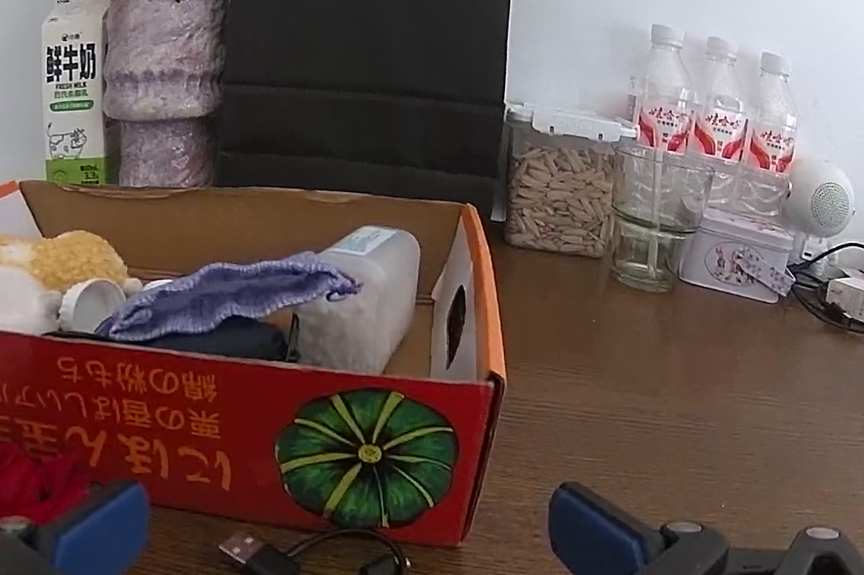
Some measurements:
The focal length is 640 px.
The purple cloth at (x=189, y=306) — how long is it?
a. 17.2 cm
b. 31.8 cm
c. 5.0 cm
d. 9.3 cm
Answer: d
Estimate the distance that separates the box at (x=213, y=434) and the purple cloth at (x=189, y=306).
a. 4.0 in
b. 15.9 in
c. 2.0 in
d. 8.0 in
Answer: c
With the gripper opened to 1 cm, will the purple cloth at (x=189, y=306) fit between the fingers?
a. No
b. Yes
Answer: a
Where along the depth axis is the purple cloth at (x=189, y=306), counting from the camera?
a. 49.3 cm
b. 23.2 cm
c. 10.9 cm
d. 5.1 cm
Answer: b
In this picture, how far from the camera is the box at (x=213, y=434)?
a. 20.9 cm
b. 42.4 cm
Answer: a
